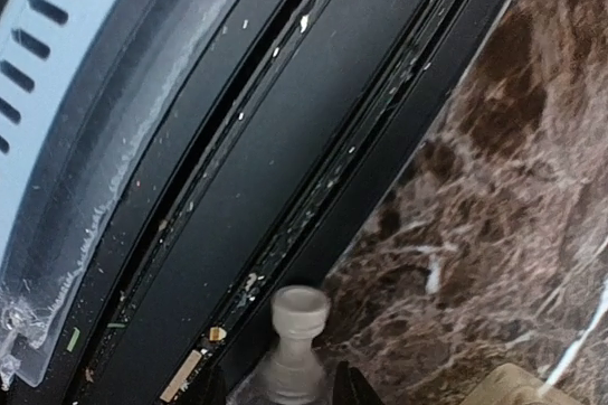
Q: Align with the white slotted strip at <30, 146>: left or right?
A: Left
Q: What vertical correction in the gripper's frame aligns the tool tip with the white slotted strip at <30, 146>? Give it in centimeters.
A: Up 5.7 cm
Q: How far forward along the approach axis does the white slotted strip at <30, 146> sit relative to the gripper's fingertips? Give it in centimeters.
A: 3.1 cm
